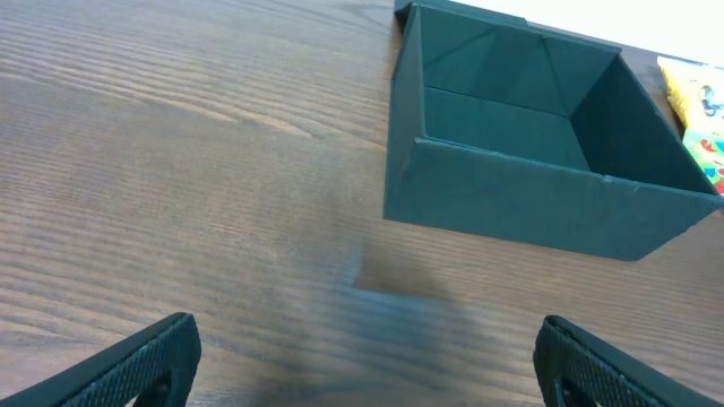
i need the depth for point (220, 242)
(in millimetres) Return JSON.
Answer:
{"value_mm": 232}
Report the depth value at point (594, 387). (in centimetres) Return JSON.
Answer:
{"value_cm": 7.2}
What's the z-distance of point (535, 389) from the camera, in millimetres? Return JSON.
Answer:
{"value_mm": 212}
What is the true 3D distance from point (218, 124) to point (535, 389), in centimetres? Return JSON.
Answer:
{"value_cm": 28.9}
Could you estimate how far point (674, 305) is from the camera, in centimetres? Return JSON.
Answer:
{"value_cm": 26.8}
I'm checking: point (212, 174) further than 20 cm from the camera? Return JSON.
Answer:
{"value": true}
